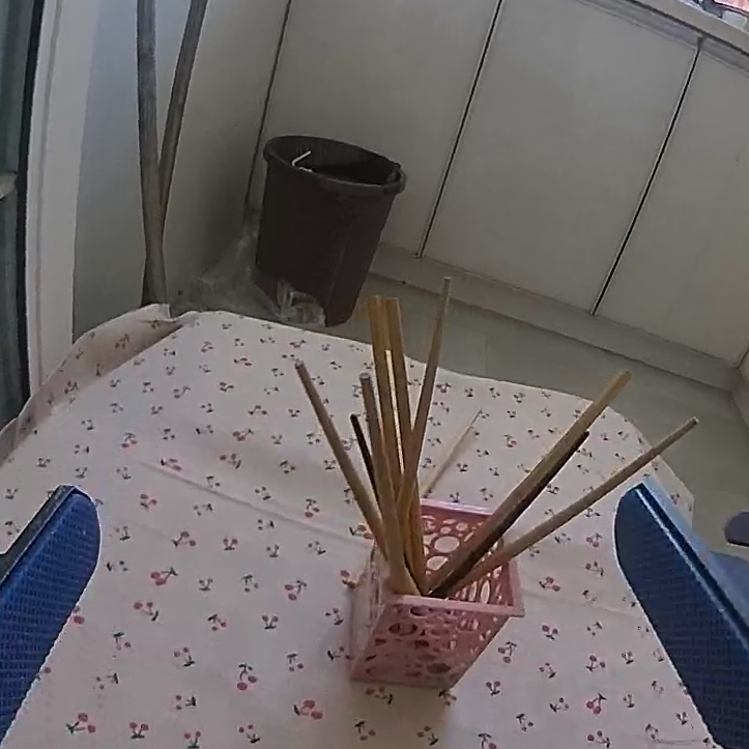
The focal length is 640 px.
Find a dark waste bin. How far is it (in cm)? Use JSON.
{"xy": [328, 193], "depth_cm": 103.2}
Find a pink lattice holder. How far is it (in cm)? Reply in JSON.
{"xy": [403, 637], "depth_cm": 32.0}
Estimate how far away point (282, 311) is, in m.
1.079
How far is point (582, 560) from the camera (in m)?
0.467
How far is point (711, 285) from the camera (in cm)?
125.3
